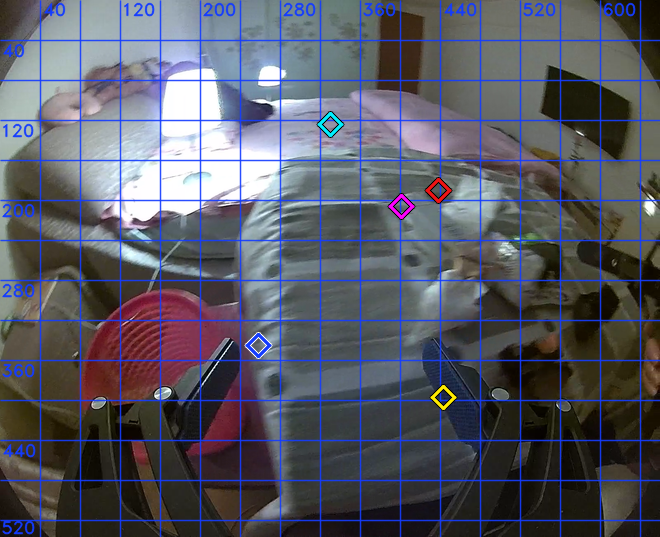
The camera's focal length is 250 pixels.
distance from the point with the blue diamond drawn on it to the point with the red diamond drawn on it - 32.0 centimeters
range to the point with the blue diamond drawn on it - 17.6 centimeters
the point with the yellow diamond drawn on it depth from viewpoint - 8.3 centimeters
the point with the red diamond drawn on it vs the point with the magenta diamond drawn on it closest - the point with the magenta diamond drawn on it
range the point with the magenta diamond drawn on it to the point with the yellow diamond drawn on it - 25.0 centimeters
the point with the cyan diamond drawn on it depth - 111.0 centimeters
